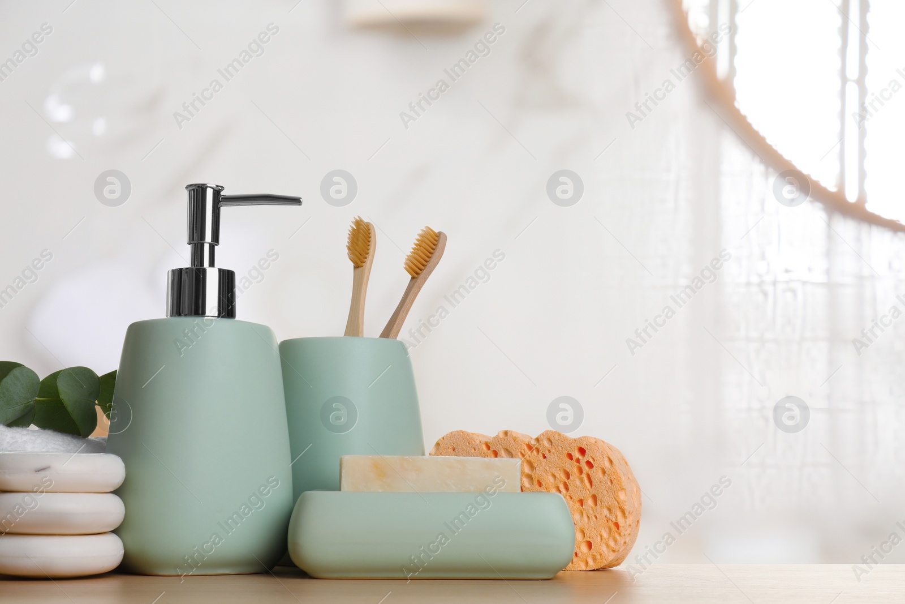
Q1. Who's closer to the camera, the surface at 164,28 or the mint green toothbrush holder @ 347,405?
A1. the mint green toothbrush holder @ 347,405

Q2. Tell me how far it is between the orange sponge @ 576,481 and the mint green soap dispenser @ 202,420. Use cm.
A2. 18.3 cm

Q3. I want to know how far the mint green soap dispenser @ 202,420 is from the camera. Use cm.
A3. 48.5 cm

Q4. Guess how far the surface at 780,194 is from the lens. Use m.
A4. 0.708 m

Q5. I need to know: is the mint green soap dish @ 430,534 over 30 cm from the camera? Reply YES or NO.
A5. YES

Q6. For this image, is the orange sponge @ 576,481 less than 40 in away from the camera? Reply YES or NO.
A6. YES

